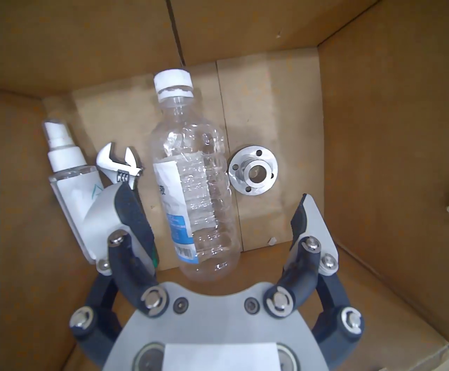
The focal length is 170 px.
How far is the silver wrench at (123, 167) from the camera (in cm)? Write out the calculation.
Real span ≈ 4.5 cm
Edge pixels: (104, 146), (135, 180)
Apparent span = √((135 − 104)² + (180 − 146)²) = 46 px
Depth = focal length × real span ÷ apparent span = 170 × 4.5 ÷ 46 = 16.6 cm
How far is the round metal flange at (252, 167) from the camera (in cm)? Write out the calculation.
Real span ≈ 5.5 cm
Edge pixels: (247, 147), (259, 194)
Apparent span = √((259 − 247)² + (194 − 147)²) = 49 px
Depth = focal length × real span ÷ apparent span = 170 × 5.5 ÷ 49 = 19.1 cm
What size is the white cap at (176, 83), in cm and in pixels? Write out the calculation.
Real span ≈ 3.0 cm
Edge pixels: (155, 87), (191, 81)
Apparent span = √((191 − 155)² + (87 − 81)²) = 36 px
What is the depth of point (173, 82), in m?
0.125
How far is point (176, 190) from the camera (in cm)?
13.4
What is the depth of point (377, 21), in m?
0.105
